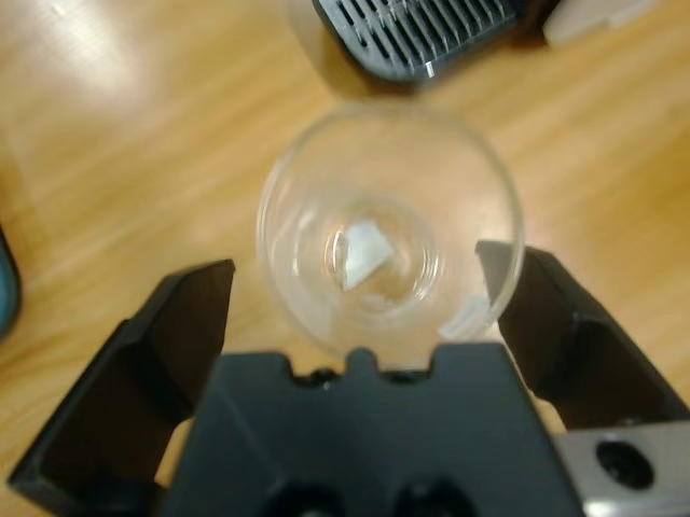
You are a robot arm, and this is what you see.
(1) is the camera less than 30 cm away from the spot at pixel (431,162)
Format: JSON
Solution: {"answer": true}
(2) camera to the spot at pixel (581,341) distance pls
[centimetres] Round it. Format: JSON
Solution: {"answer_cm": 7}
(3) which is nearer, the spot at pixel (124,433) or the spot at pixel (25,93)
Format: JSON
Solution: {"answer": "spot at pixel (124,433)"}
